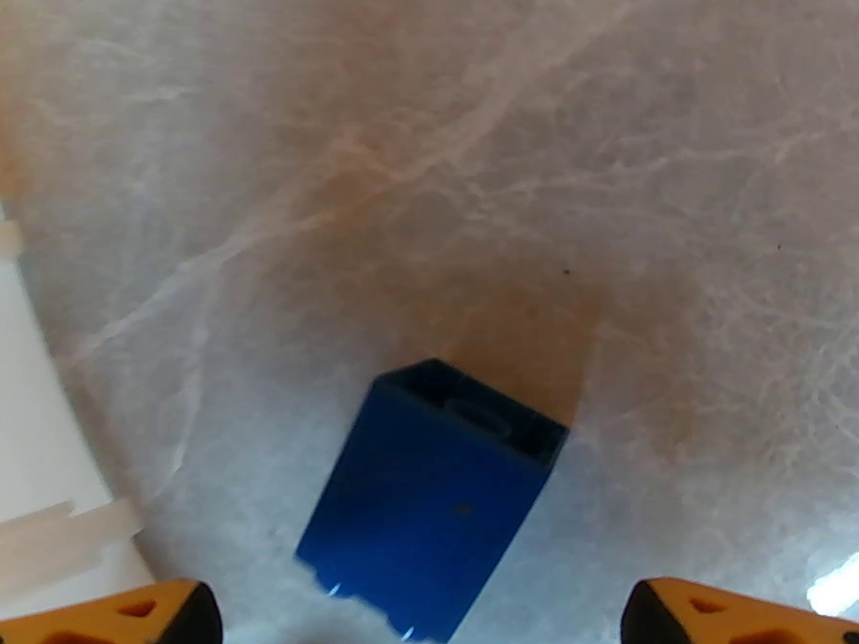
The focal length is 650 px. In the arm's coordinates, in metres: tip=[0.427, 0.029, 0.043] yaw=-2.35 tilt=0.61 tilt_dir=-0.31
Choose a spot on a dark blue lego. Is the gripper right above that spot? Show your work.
Dark blue lego: at (443, 464)
Going straight down, the gripper lands at: (432, 579)
Gap right in the picture: about 0.002 m
Gap up in the picture: about 0.020 m
Picture right, in the arm's axes = (cos(yaw), sin(yaw)) = (cos(-2.35), sin(-2.35)) = (-0.703, -0.711)
Picture up, in the arm's axes = (-sin(yaw), cos(yaw)) = (0.711, -0.703)
Move = gap right * picture right + gap up * picture up = 0.002 * (-0.703, -0.711) + 0.020 * (0.711, -0.703) = (0.013, -0.015) m
Target = tip + move = (0.427, 0.029) + (0.013, -0.015) = (0.440, 0.014) m
Distance to move = sqrt(0.013^2 + (-0.015)^2) = 0.01985 m
Lined up (within 0.02 m)? 0.01985 < 0.02, so yes
